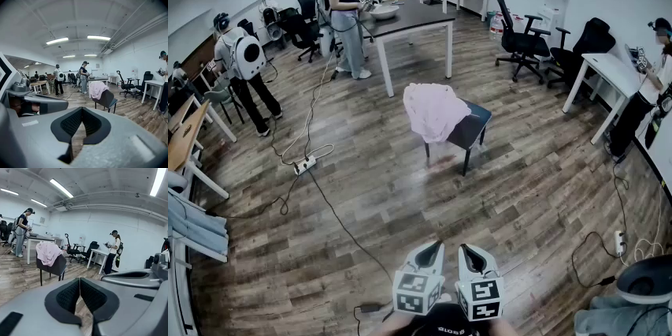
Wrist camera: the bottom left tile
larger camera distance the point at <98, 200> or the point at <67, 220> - the point at <67, 220>
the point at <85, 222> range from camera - 3.1 metres
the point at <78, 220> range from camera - 3.3 metres
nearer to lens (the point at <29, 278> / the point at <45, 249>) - the point at <45, 249>
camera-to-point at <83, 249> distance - 3.1 metres
